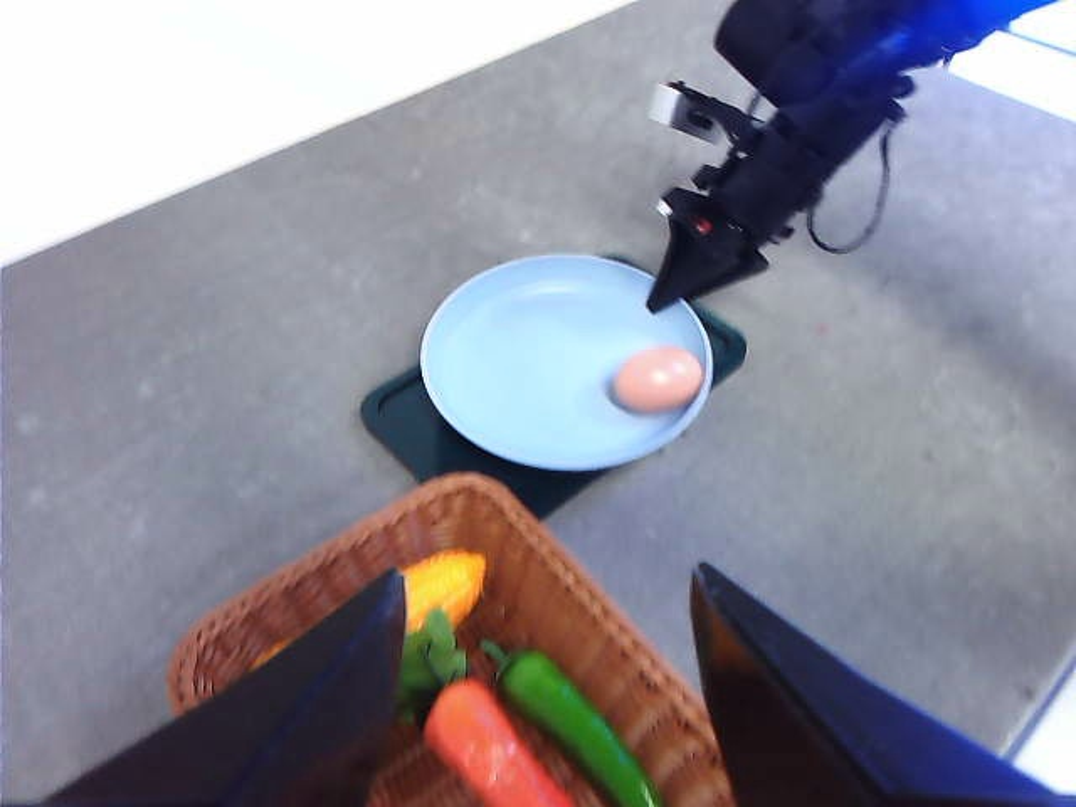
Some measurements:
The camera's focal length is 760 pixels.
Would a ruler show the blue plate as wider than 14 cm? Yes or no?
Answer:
yes
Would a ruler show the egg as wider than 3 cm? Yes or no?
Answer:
yes
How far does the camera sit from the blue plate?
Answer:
60.6 cm
